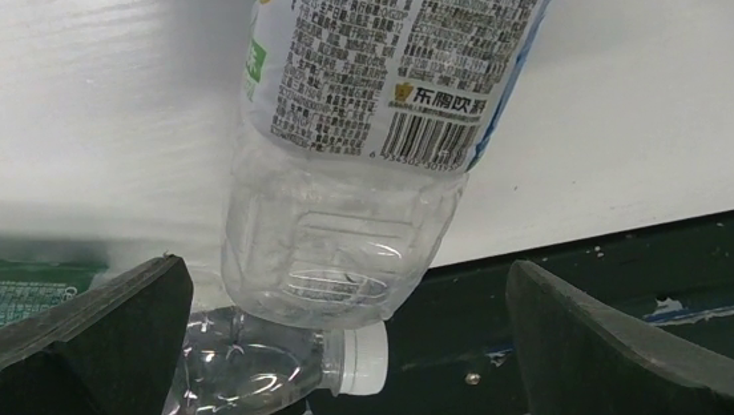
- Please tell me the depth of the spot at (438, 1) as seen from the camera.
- The depth is 11.1cm.
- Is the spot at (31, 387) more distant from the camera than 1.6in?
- Yes
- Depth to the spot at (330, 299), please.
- 16.7cm, roughly.
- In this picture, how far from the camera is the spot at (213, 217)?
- That's 22.2cm.
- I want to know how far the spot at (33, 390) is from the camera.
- Roughly 8.1cm.
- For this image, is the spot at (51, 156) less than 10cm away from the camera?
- No
